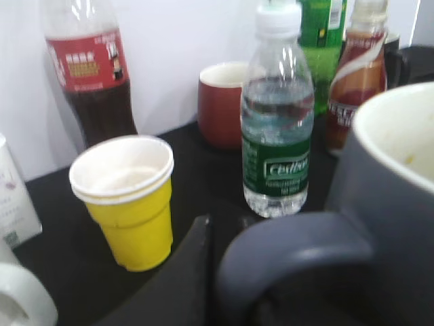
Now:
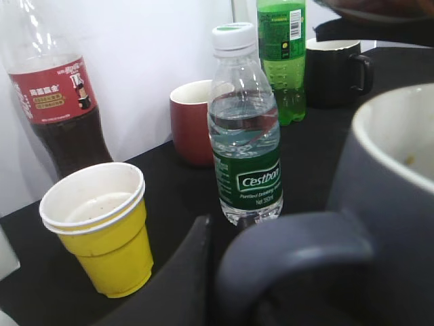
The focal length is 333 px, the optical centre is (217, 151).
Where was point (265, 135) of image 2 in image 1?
[298, 123]
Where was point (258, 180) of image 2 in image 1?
[286, 169]
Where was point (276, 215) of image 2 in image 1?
[298, 208]
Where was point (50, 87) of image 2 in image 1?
[86, 55]
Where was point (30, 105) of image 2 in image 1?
[65, 72]
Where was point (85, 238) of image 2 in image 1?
[111, 209]
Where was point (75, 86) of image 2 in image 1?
[110, 57]
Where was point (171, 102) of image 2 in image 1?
[200, 83]
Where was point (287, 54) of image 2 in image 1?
[323, 43]
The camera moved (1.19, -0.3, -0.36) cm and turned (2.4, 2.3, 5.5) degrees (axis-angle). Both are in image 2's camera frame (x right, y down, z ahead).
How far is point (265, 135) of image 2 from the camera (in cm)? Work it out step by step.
In image 1: (298, 123)
Lens distortion: small
Corrected for the turn = (298, 123) rotated by (-2.4, -2.3, -5.5) degrees = (281, 130)
Disparity in x = 281 − 265 = 16 px
Pixels from centre = 281 − 217 = 64 px
Depth = (focal length × move right − pixels from centre × move ahead) / disparity = (333 × 1.19 − 64 × (-0.36)) / 16 = (396.27 − (-23.04)) / 16 = 419.31 / 16 = 26.2 cm
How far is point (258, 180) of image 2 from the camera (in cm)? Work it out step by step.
In image 1: (286, 169)
Lens distortion: small
Corrected for the turn = (286, 169) rotated by (-2.4, -2.3, -5.5) degrees = (274, 177)
Disparity in x = 274 − 258 = 16 px
Pixels from centre = 274 − 217 = 57 px
Depth = (focal length × move right − pixels from centre × move ahead) / disparity = (333 × 1.19 − 57 × (-0.36)) / 16 = (396.27 − (-20.52)) / 16 = 416.79 / 16 = 26.0 cm
